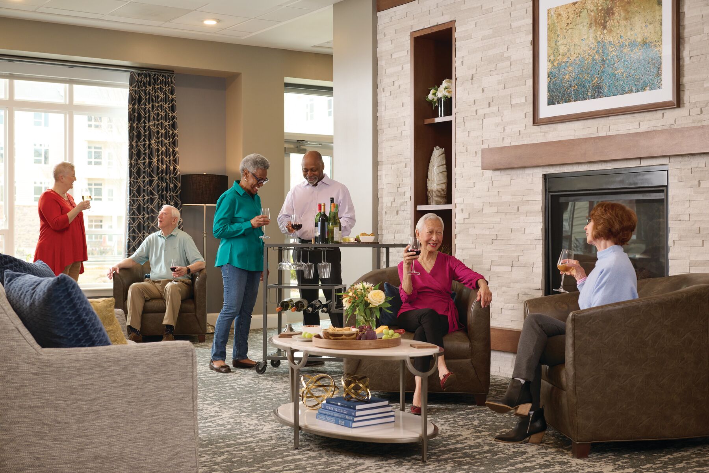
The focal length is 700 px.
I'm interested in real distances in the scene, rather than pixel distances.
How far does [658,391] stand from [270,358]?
2867mm

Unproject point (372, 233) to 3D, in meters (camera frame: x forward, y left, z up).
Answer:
(6.13, -0.16, 0.03)

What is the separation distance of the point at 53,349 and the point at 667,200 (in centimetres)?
352

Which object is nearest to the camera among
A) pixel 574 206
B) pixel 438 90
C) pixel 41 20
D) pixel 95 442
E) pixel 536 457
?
pixel 95 442

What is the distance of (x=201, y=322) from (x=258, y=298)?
4.36 feet

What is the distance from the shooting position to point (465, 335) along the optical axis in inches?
163

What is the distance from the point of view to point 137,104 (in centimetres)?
761

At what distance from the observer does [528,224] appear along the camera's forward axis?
4.98 metres

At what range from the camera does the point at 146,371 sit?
2133mm

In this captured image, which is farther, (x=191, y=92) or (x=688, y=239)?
(x=191, y=92)

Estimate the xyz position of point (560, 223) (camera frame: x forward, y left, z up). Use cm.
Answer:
(486, -143, 9)

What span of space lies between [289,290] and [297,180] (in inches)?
53.9

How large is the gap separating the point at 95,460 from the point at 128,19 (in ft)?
19.0

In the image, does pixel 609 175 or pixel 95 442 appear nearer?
pixel 95 442

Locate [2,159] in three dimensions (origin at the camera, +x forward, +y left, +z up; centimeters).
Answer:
(708, 354, 77)

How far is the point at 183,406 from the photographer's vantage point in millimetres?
2176

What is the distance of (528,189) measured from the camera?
16.4 ft

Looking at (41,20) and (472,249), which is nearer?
(472,249)

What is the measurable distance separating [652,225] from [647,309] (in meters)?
1.38

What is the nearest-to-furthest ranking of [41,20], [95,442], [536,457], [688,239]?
[95,442] → [536,457] → [688,239] → [41,20]

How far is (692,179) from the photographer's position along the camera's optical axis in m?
4.05

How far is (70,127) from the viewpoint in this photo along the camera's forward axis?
24.4 feet

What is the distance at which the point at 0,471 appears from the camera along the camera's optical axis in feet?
6.50
